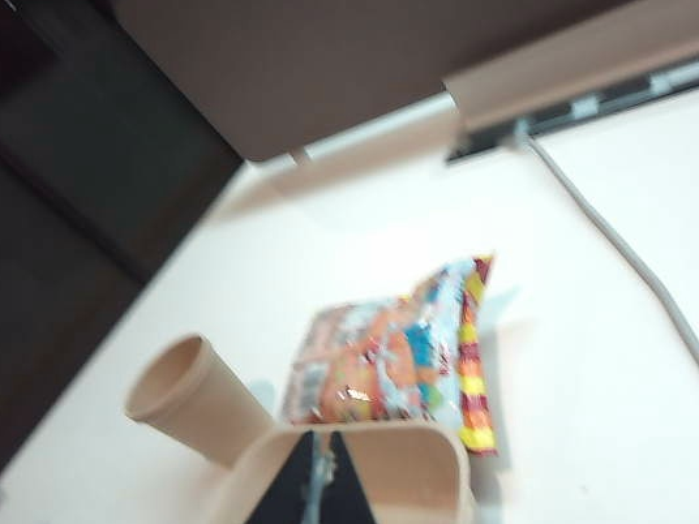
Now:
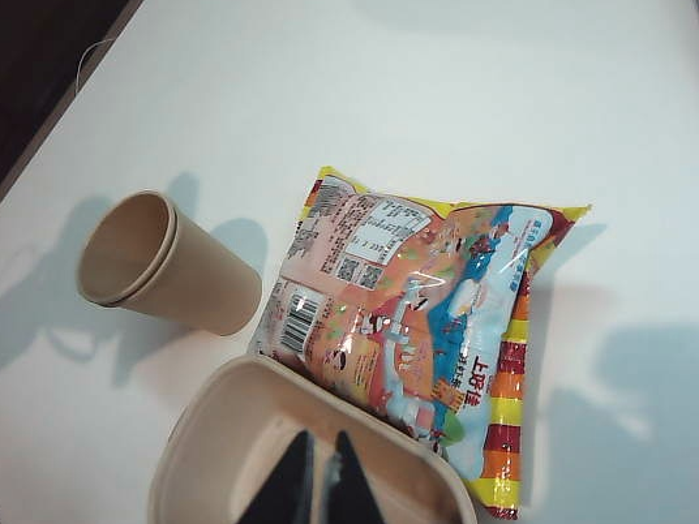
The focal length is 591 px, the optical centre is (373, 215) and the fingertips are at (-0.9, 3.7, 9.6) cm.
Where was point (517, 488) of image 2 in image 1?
[492, 435]
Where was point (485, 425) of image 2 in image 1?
[457, 391]
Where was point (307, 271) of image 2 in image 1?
[314, 352]
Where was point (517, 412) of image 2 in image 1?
[480, 387]
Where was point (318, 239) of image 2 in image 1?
[320, 333]
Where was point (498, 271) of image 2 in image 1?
[445, 293]
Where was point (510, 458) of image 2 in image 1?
[481, 414]
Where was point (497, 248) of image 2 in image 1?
[443, 284]
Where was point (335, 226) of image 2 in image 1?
[331, 322]
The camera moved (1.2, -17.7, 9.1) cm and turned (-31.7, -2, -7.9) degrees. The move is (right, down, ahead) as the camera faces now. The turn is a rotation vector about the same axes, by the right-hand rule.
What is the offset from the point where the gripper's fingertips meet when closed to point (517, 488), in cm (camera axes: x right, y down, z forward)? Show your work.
Match in image 1: (492, 435)
Lens distortion: small
Corrected for the turn = (492, 435) rotated by (31.7, 2, 7.9) degrees = (500, 114)
Shift in y = 114 − 488 = -374 px
Pixels from centre = 114 − 215 = -101 px
Depth = (focal length × move down − pixels from centre × move ahead) ÷ shift = (591 × (-17.7) − (-101) × 9.1) ÷ (-374) = (-10460.7 − (-919.1)) ÷ (-374) = -9541.6 ÷ (-374) = 25.5 cm
Right of the camera ≈ 6.1 cm
Down from the camera ≈ 11.7 cm
Offset = (right, down, depth) − fingertips = (6.1, 11.7, 25.5) − (-0.9, 3.7, 9.6) = (7.0, 8.0, 15.9) cm
Is that point where the fingertips would close? no
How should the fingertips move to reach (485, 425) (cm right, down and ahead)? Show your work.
Match in image 1: (457, 391)
Lens distortion: small
Corrected for the turn = (457, 391) rotated by (31.7, 2, 7.9) degrees = (476, 68)
Shift in y = 68 − 425 = -357 px
Pixels from centre = 68 − 215 = -147 px
Depth = (focal length × move down − pixels from centre × move ahead) ÷ shift = (591 × (-17.7) − (-147) × 9.1) ÷ (-357) = (-10460.7 − (-1337.7)) ÷ (-357) = -9123 ÷ (-357) = 25.6 cm
Right of the camera = (x − centre x) × depth ÷ focal length = (485 − 373) × 25.6 ÷ 591 = 4.9 cm
Down from the camera = (y − centre y) × depth ÷ focal length = (425 − 215) × 25.6 ÷ 591 = 9.1 cm
Offset = (right, down, depth) − fingertips = (4.9, 9.1, 25.6) − (-0.9, 3.7, 9.6) = (5.8, 5.4, 16.0) cm
Is that point where the fingertips would close? no
